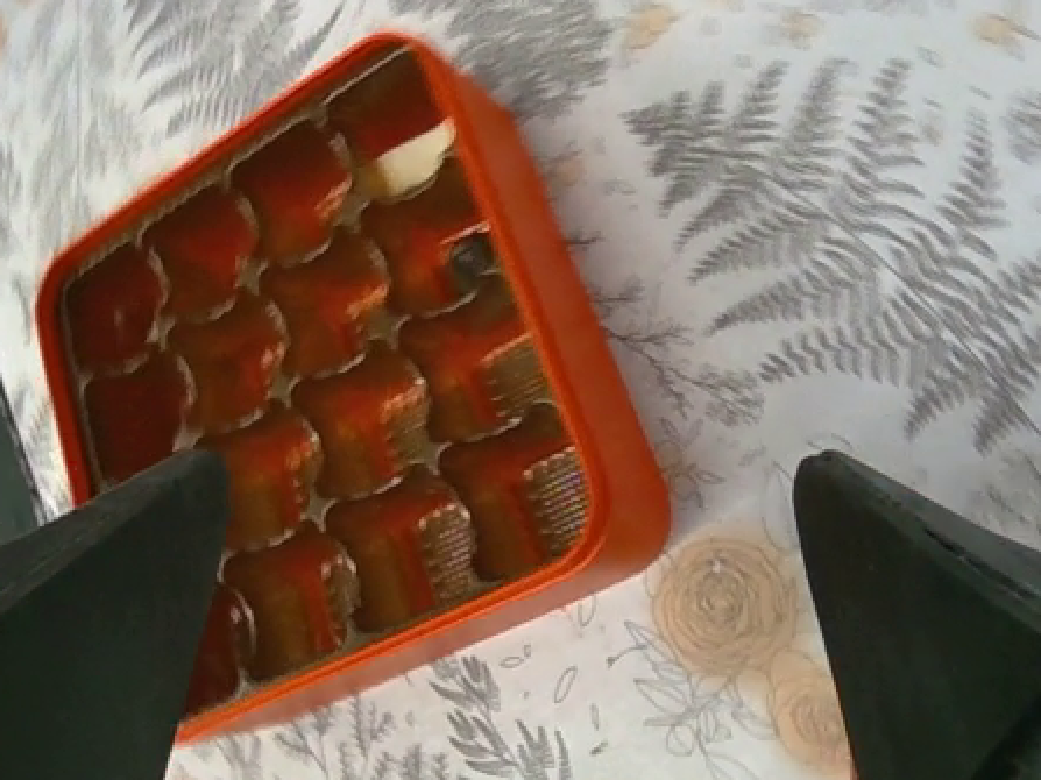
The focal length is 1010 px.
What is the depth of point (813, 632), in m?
0.29
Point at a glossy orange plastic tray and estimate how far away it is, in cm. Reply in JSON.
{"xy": [317, 317], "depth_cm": 34.0}
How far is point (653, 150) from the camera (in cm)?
34.1
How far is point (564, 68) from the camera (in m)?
0.36
